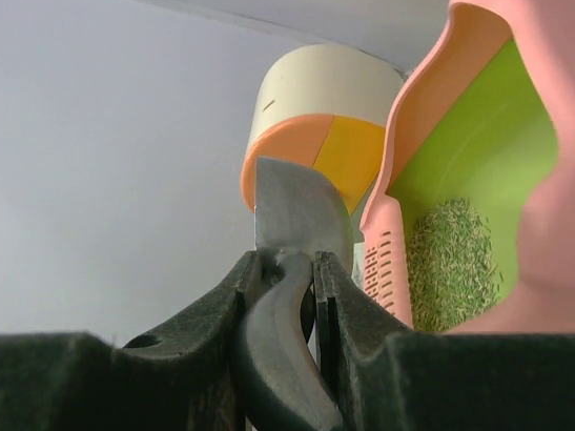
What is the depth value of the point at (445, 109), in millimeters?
391 millimeters.
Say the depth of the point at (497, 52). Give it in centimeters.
33.5 centimeters.
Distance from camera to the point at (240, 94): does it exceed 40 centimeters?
Yes.
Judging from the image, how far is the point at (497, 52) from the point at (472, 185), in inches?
6.3 inches.
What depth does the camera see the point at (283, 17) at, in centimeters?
64.2 centimeters.
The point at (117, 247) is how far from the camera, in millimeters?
791 millimeters.
